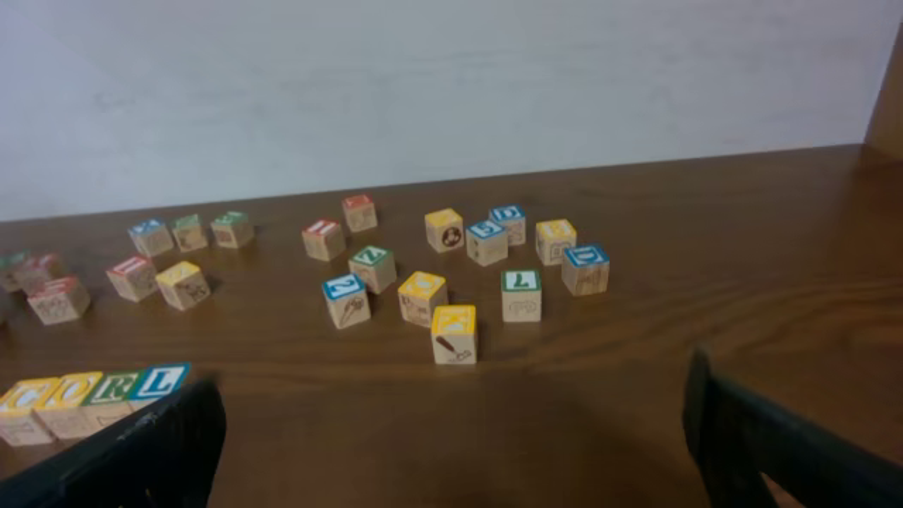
Input: What's the distance from my viewpoint to the blue-edged cube at pixel (584, 263)?
A) 24 in
B) 40 in
C) 9 in
D) 15 in
Output: D
Input: is the blue-edged cube at pixel (584, 263) thinner than 3.7 in across
A) No
B) Yes
Output: B
